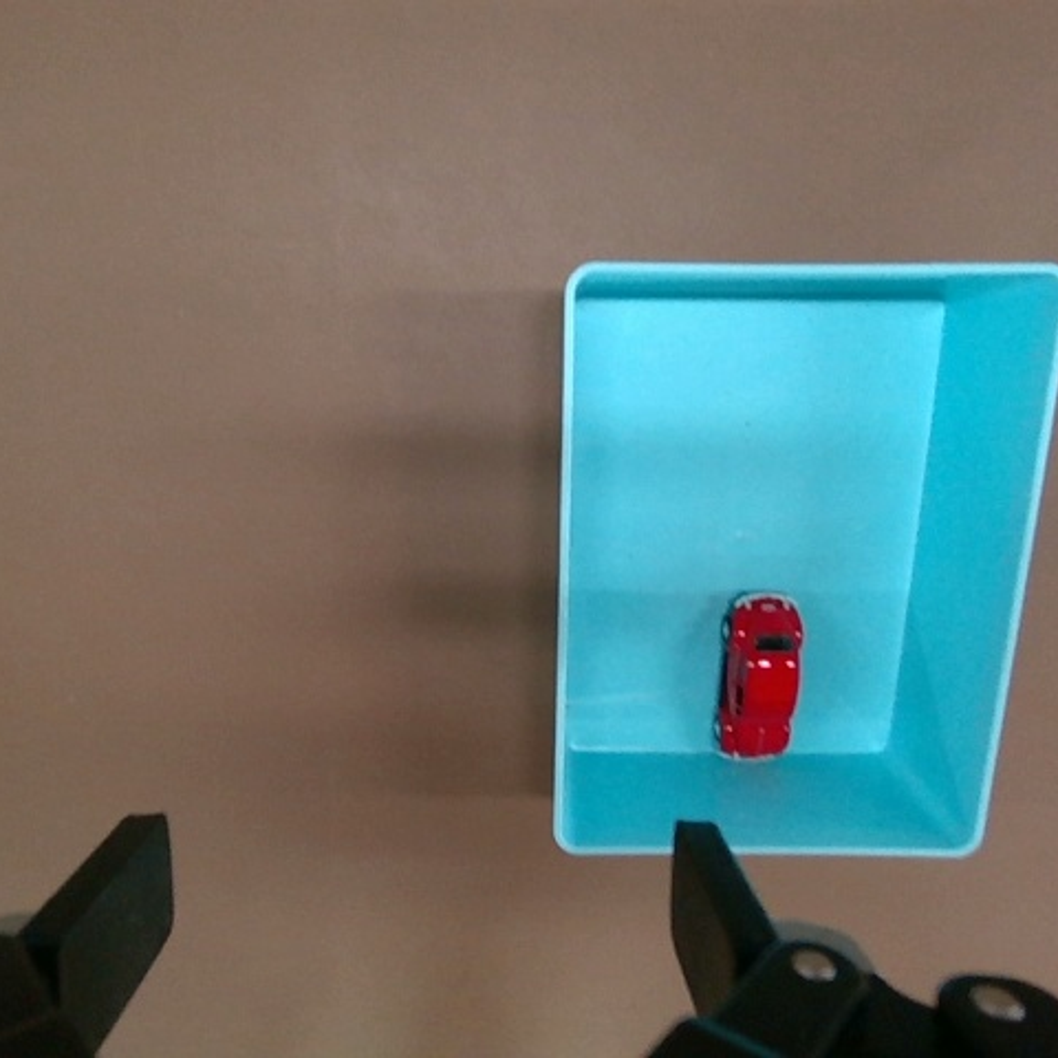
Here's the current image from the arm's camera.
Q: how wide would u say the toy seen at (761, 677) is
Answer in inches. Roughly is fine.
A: Approx. 2in.
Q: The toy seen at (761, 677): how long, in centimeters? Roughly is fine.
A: Approx. 11cm.
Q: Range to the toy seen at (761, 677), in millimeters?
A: Approx. 521mm.
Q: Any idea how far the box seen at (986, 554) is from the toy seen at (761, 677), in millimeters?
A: Approx. 143mm.
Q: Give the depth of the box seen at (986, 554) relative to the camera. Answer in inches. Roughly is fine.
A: Approx. 18in.
